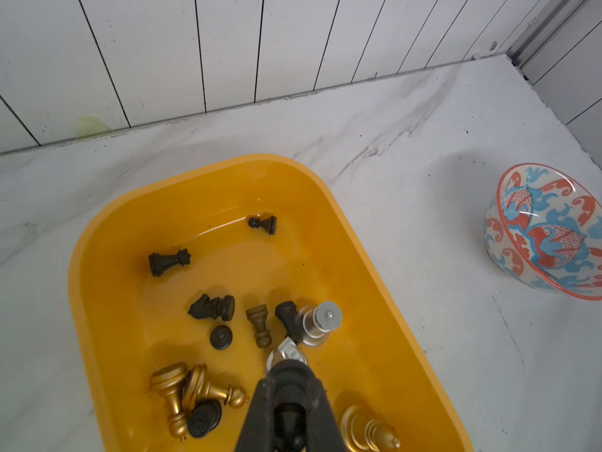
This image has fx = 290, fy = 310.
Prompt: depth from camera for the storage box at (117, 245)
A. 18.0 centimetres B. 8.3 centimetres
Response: A.

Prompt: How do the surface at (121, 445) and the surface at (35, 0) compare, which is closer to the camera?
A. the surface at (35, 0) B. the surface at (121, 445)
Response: B.

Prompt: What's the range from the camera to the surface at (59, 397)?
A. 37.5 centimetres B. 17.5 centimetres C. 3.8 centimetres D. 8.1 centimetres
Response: B.

